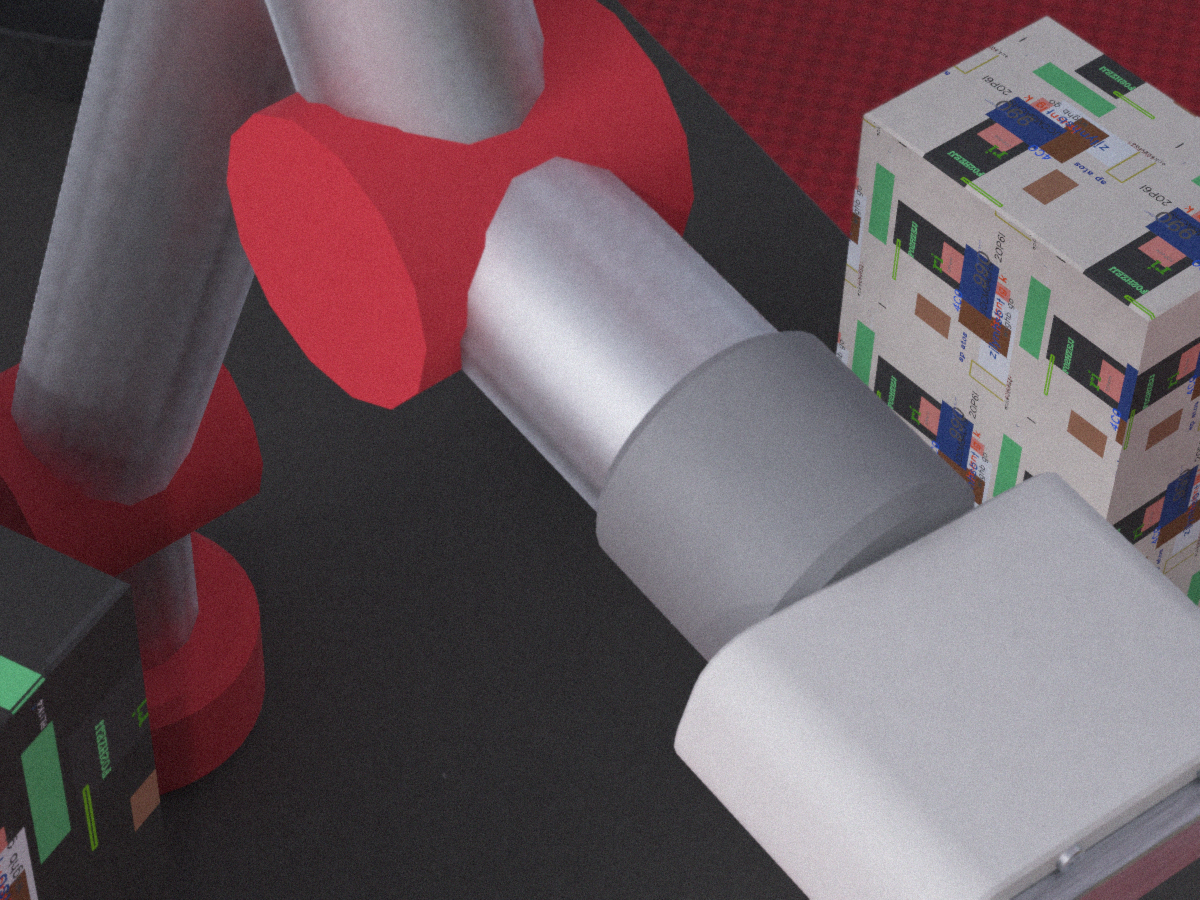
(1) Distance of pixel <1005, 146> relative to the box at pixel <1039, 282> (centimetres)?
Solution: 4 cm.
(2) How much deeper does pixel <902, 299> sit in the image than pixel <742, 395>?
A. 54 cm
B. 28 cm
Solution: B. 28 cm
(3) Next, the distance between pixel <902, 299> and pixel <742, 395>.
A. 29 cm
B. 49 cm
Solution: A. 29 cm
